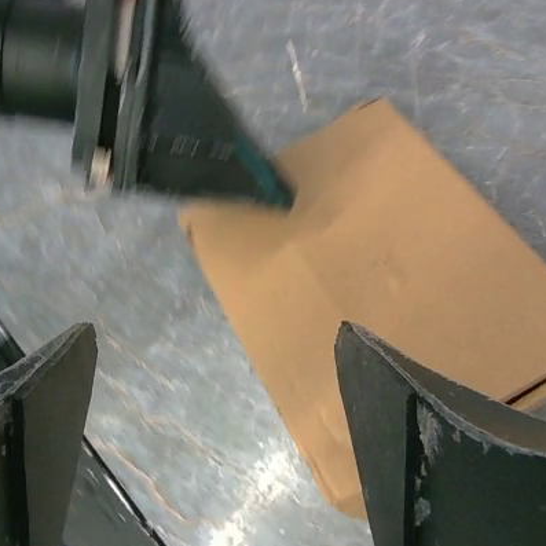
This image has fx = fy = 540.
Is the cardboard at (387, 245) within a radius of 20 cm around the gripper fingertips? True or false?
true
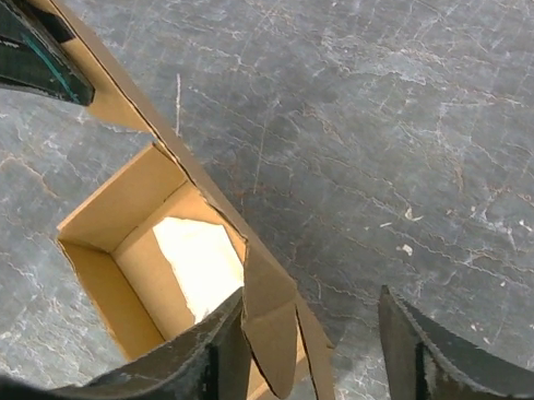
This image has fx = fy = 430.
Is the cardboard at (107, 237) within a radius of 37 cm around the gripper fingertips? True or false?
true
